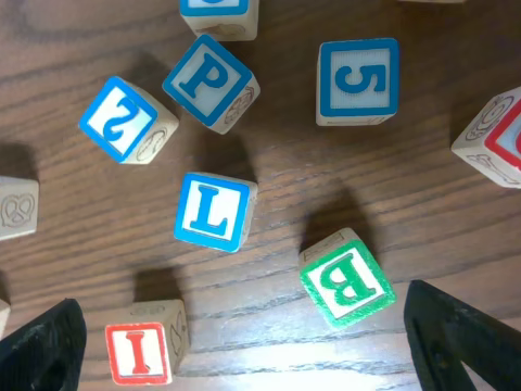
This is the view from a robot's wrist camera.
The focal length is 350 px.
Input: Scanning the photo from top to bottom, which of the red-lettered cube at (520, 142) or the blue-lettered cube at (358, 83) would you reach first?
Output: the blue-lettered cube
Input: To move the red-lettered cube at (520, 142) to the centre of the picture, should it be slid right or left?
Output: left
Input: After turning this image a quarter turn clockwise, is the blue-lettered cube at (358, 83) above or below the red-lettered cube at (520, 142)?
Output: above
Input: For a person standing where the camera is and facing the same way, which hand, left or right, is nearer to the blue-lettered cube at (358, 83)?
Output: right
